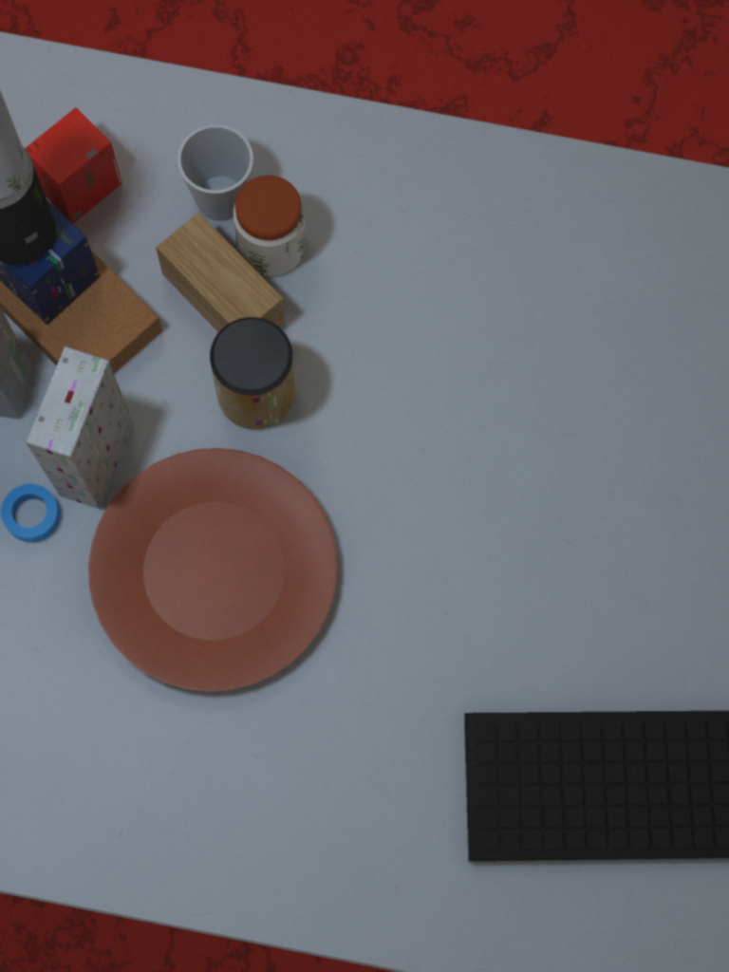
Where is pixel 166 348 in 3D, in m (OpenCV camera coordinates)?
(-0.191, -0.132, 1.480)

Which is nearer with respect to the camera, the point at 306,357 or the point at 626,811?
the point at 626,811

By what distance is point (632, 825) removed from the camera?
1357mm

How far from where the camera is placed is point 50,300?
1408mm

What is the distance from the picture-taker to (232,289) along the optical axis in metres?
1.429

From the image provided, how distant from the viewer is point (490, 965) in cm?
133.9

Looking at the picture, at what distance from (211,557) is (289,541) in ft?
0.241

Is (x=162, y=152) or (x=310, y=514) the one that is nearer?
(x=310, y=514)

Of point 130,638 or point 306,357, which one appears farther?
point 306,357

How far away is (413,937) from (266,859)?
14.5 cm

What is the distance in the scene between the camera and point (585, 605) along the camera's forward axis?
1.425 m

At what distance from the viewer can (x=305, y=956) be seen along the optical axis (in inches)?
80.34

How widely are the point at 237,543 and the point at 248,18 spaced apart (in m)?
1.258

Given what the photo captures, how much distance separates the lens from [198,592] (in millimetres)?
1414

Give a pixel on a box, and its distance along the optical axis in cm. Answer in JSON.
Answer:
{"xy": [81, 427], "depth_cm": 127.5}

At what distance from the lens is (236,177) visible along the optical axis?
151.6 cm

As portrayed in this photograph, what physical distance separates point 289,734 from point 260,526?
0.194 m

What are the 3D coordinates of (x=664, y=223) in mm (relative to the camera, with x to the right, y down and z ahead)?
(299, -261, 1529)
